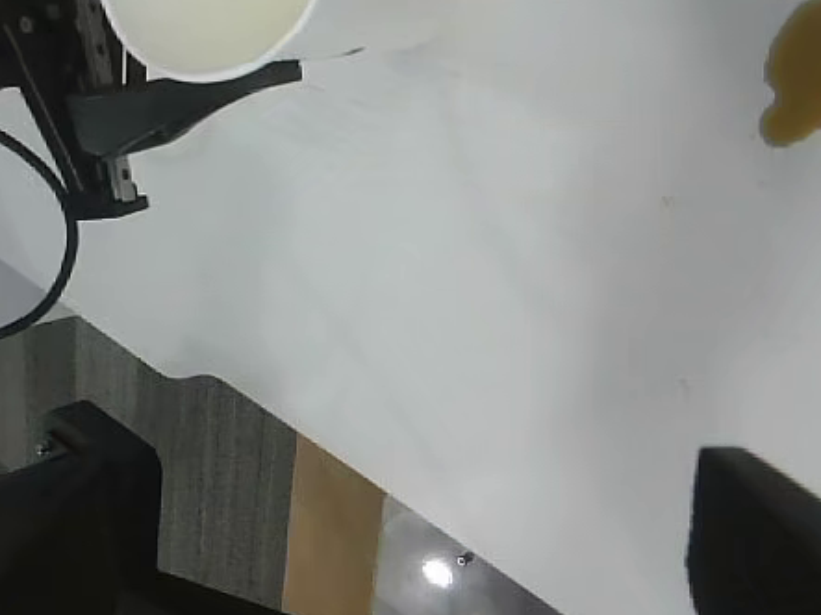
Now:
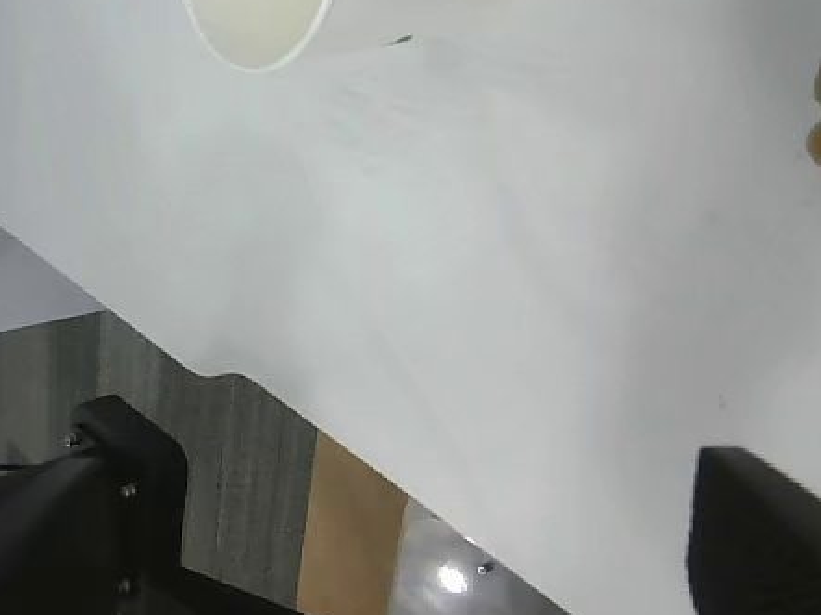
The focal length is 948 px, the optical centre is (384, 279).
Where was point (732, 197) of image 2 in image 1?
[689, 182]
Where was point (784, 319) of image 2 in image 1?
[743, 301]
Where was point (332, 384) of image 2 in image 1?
[303, 382]
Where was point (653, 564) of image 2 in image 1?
[624, 548]
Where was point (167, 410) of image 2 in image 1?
[144, 414]
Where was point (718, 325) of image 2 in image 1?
[679, 309]
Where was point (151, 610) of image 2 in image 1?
out of view
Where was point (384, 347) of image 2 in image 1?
[353, 343]
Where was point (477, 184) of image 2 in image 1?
[439, 177]
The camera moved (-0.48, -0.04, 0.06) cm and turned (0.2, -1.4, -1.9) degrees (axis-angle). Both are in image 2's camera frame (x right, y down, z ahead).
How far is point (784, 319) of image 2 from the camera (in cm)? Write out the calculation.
In image 1: (743, 301)
Lens distortion: small
Corrected for the turn = (743, 301) rotated by (-0.2, 1.4, 1.9) degrees = (769, 317)
Disparity in x = 769 - 784 = -15 px
Pixels from centre = 769 - 384 = 385 px
Depth = (focal length × move right - pixels from centre × move ahead) / disparity = (948 × (-0.48) - 385 × 0.06) / (-15) = (-455.04 - 23.1) / (-15) = -478.14 / (-15) = 31.9 cm
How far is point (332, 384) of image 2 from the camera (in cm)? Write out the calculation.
In image 1: (303, 382)
Lens distortion: small
Corrected for the turn = (303, 382) rotated by (-0.2, 1.4, 1.9) degrees = (323, 383)
Disparity in x = 323 - 332 = -9 px, too small to triangulate
Depth ≈ 47.0 cm
